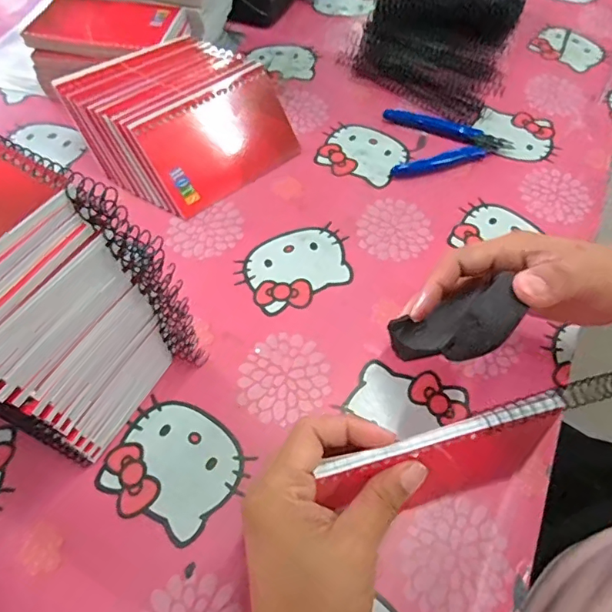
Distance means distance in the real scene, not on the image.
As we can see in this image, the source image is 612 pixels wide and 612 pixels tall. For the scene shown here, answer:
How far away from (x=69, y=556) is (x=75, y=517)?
0.02 meters

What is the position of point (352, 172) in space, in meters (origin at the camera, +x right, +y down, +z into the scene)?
(0.043, -0.123, 0.445)

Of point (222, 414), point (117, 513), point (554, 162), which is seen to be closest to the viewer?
point (117, 513)

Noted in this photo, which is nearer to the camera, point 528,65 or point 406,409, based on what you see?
point 406,409

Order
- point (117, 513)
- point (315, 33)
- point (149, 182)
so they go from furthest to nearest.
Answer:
point (315, 33)
point (149, 182)
point (117, 513)

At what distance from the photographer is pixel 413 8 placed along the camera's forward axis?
543 millimetres

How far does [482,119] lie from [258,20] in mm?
285

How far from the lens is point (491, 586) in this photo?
0.881 ft

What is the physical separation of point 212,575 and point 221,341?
0.486 ft

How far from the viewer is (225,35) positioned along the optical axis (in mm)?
557

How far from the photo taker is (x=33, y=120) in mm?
476

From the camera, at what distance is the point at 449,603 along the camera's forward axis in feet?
0.87

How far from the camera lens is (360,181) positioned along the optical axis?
43.8cm

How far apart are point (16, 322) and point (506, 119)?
47.0cm

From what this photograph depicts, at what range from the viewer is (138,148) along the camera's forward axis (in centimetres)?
39.2

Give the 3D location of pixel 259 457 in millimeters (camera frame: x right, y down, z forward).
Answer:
(-30, 97, 306)

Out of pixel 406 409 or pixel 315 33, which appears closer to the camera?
pixel 406 409

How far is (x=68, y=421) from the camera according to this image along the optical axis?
10.27 inches

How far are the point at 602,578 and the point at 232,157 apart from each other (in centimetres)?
41.4

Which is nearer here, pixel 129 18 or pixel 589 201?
pixel 589 201

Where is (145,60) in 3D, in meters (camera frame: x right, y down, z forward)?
(-0.141, -0.215, 0.425)

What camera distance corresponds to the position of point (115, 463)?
0.30 meters

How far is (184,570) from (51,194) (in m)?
0.21
